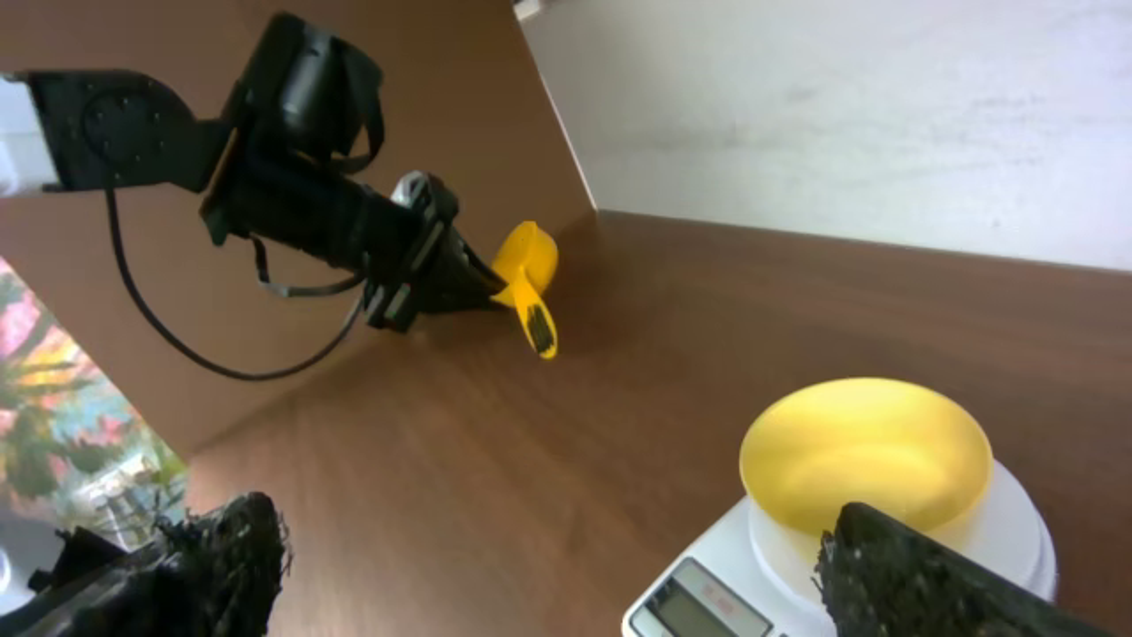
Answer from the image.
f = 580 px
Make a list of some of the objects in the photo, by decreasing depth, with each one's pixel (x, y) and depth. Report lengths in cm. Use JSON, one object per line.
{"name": "white kitchen scale", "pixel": [749, 574], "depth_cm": 33.2}
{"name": "yellow bowl", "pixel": [911, 453], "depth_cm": 32.8}

